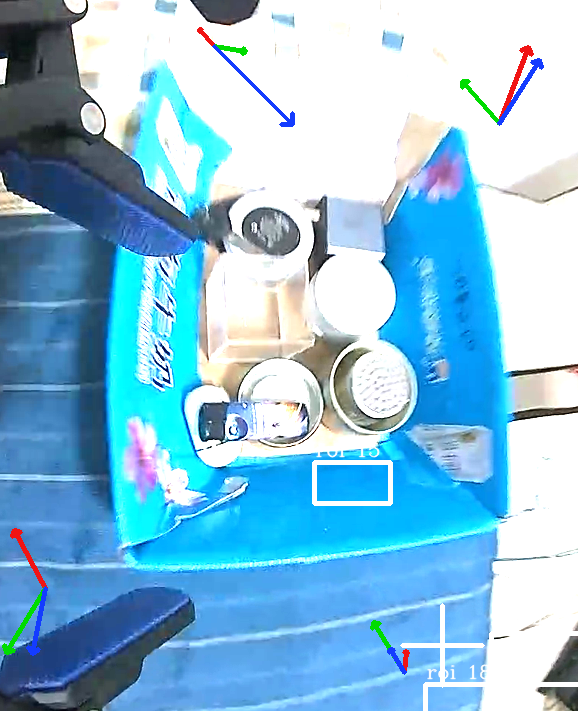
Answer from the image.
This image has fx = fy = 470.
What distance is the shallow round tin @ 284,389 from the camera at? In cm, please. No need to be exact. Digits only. 34
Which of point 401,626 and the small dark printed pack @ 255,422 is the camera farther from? point 401,626
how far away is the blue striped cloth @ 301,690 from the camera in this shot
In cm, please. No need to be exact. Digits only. 31
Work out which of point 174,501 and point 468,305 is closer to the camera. point 174,501
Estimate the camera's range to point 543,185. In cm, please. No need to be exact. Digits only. 112
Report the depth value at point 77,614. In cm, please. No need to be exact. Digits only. 29
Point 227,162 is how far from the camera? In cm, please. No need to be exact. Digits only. 38
